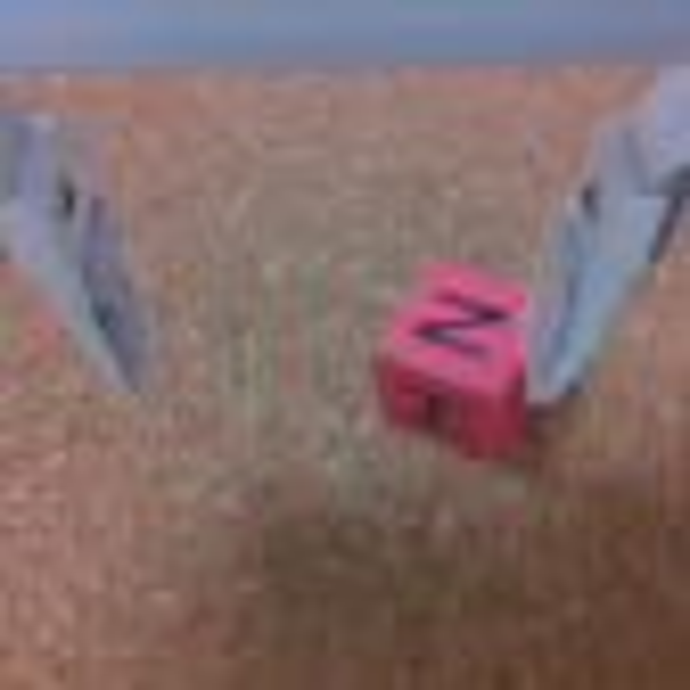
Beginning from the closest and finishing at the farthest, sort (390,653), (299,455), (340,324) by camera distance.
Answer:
(390,653) < (299,455) < (340,324)

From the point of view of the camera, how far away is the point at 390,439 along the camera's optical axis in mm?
242

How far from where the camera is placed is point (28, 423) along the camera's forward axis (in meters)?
0.260

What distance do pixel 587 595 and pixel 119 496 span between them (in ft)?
0.417

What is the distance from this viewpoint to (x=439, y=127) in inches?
12.20

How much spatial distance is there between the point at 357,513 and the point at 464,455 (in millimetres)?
33

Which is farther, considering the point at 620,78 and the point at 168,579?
the point at 620,78

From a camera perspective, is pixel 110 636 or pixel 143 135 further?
pixel 143 135

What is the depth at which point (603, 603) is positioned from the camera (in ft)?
0.689

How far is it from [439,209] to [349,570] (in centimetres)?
12.6

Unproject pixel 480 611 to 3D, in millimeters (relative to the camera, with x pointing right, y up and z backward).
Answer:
(31, -65, -212)

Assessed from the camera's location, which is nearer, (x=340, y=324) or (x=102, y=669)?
(x=102, y=669)

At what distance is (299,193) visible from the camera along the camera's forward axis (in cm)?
30.1

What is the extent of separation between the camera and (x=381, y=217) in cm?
28.9

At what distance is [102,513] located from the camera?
9.42 inches

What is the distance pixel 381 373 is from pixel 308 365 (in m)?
0.041

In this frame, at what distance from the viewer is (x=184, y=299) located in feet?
0.917

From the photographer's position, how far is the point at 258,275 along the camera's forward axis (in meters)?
0.282

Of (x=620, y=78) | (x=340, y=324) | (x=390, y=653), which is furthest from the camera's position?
(x=620, y=78)

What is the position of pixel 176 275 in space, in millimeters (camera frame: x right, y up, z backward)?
(-58, 24, -286)

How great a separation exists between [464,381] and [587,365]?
0.182ft

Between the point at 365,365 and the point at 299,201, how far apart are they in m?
0.073

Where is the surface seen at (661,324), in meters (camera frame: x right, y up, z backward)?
(0.089, 0.006, -0.252)
